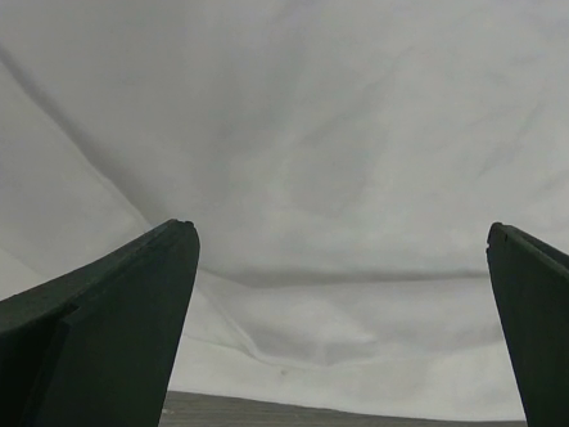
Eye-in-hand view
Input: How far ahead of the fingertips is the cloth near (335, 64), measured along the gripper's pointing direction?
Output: 10.6 centimetres
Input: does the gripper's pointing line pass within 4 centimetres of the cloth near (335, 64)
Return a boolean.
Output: true
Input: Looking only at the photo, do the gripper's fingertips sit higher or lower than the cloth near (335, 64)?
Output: lower
